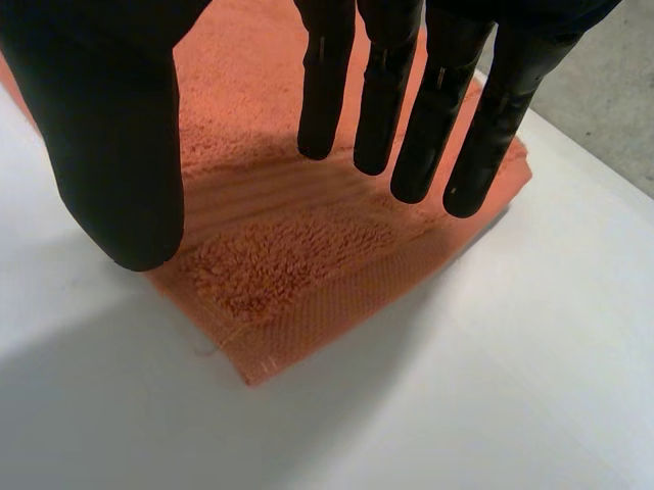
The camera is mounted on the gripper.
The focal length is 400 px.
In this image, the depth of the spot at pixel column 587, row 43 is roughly 53 centimetres.
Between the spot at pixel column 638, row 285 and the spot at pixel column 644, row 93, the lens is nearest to the spot at pixel column 638, row 285.
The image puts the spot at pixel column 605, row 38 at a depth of 51 centimetres.
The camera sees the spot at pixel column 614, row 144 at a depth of 54 centimetres.
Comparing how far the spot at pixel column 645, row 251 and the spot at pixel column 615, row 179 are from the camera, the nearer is the spot at pixel column 645, row 251.
